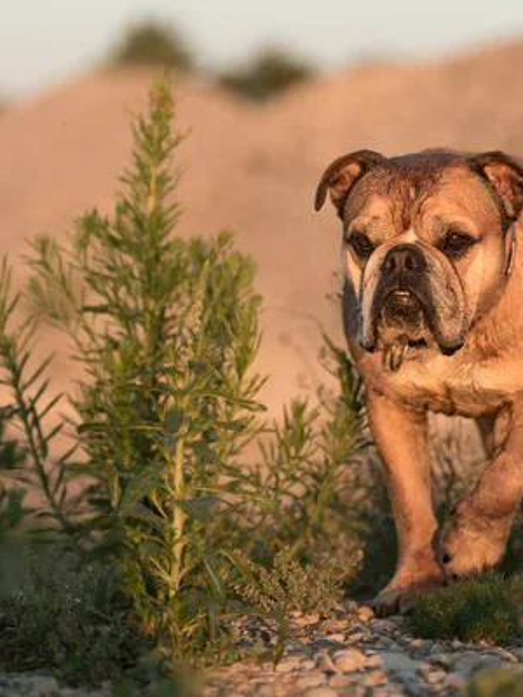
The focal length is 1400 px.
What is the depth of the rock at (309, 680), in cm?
462.1
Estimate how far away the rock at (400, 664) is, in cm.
488.7
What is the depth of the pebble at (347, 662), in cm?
488.3
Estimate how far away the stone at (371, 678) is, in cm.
463.3
